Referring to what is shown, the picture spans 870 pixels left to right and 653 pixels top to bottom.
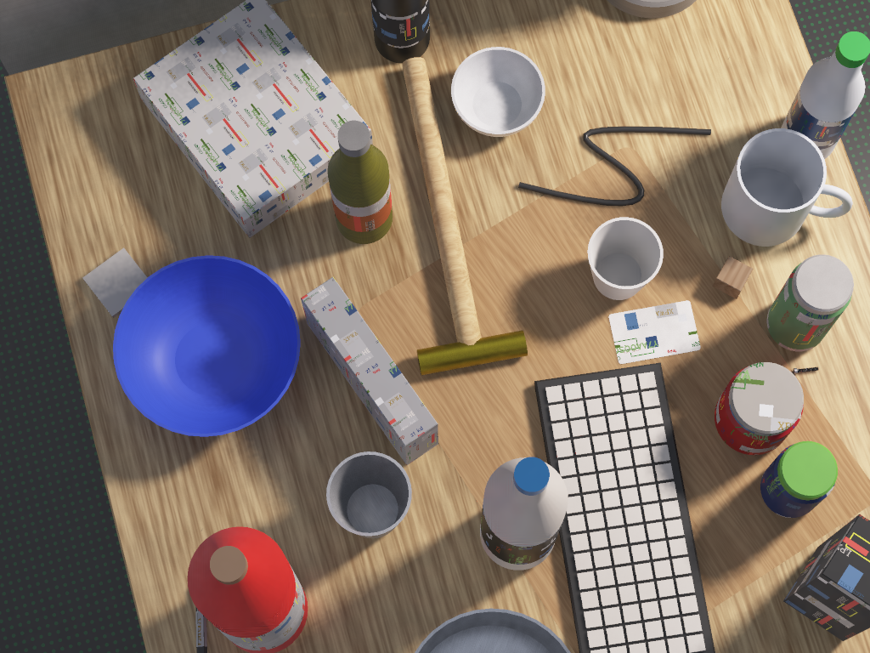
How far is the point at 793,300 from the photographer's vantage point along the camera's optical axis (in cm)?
176.9

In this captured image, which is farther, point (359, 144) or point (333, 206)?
point (333, 206)

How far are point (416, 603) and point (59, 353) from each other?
99.7cm

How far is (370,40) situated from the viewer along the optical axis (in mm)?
1982

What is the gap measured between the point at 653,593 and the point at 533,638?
12.6 cm

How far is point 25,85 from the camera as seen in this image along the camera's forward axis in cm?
197.0

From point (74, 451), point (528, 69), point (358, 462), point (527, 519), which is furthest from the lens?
point (74, 451)

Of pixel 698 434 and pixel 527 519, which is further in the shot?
pixel 698 434

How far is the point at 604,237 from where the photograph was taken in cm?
186.7

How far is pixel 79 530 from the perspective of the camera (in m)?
2.57

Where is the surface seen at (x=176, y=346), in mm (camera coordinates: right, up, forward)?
(-265, -20, 1887)

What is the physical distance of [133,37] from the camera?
211.5 cm

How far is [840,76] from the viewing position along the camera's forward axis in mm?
1762

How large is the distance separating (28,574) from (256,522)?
82.1cm

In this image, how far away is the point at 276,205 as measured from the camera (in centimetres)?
189.3

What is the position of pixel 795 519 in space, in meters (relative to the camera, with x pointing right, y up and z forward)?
(0.360, -0.192, 1.840)

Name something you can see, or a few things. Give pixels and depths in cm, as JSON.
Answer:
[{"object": "bowl", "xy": [498, 91], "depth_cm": 196.1}, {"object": "keyboard", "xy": [624, 513], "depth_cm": 182.8}]

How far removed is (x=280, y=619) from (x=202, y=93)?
57.5 centimetres
